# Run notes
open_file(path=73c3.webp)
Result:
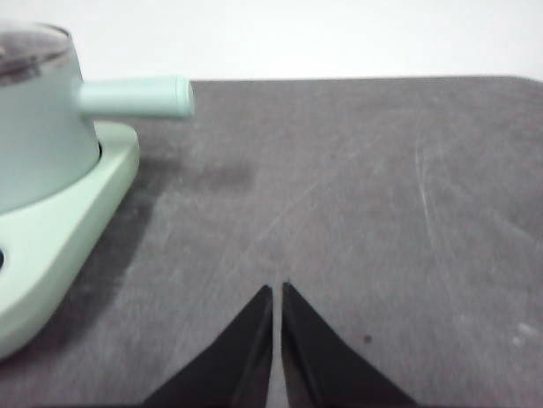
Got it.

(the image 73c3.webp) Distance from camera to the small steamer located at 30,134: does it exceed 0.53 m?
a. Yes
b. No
b
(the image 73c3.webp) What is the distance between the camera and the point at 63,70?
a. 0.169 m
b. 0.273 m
b
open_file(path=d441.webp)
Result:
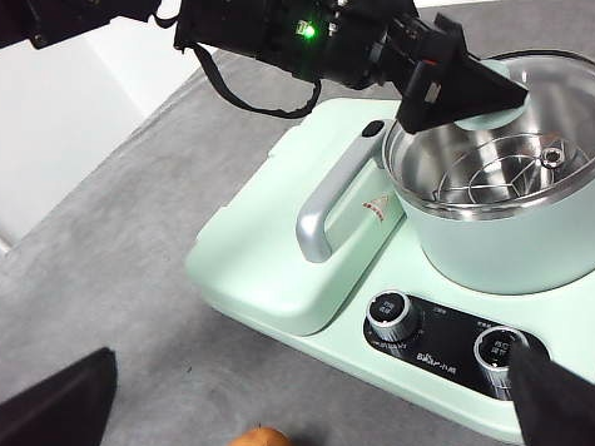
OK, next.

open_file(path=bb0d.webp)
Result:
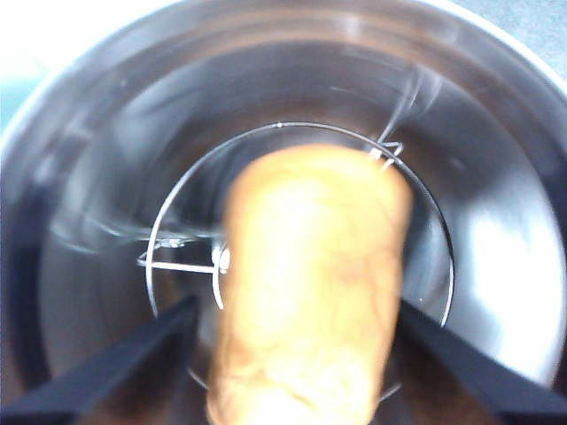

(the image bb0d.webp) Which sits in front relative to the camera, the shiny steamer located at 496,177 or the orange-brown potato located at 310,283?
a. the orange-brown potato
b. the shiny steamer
a
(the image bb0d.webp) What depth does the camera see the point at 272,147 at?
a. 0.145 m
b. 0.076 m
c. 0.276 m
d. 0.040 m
a
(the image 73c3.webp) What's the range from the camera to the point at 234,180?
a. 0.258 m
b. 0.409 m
b
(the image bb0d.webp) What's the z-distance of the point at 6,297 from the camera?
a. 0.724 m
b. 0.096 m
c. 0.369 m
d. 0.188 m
b
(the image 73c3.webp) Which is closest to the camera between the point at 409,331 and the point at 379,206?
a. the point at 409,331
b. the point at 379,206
a
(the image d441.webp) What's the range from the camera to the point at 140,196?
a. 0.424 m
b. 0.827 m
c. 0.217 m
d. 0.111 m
b
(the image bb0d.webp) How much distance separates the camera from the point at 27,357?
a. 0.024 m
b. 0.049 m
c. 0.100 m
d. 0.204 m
c
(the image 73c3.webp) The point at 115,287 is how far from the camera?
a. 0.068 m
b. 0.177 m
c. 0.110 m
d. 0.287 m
d
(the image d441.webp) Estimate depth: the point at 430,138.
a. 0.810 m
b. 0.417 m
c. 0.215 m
b
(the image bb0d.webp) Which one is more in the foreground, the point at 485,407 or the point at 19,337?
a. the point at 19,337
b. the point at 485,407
b
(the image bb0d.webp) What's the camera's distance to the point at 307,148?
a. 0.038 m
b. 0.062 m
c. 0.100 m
c
